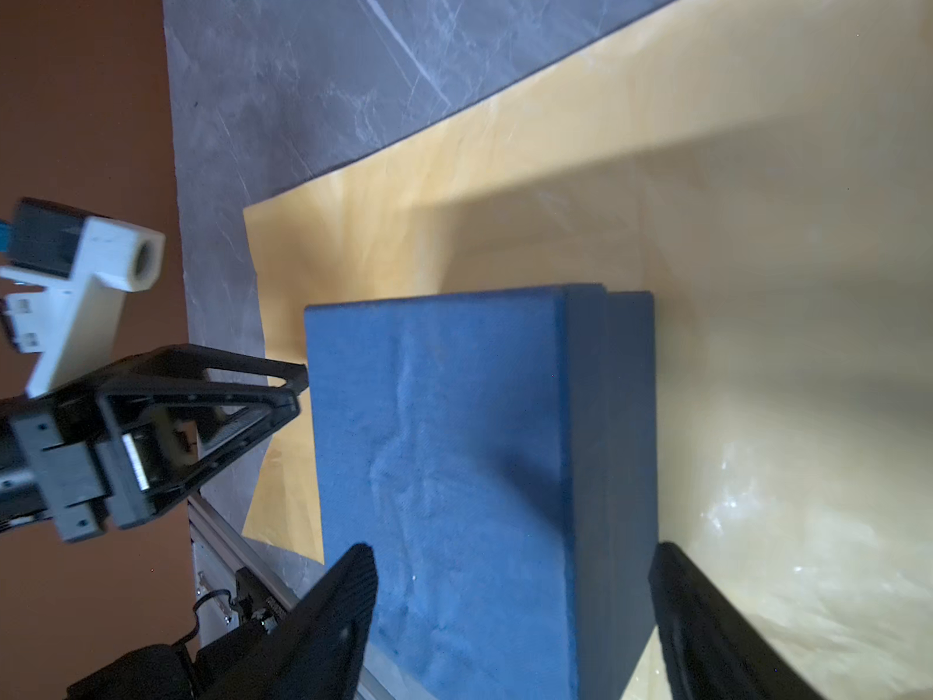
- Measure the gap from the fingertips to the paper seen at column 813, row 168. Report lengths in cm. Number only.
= 14
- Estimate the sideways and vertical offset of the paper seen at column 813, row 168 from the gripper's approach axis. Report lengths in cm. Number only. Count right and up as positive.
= [9, 8]
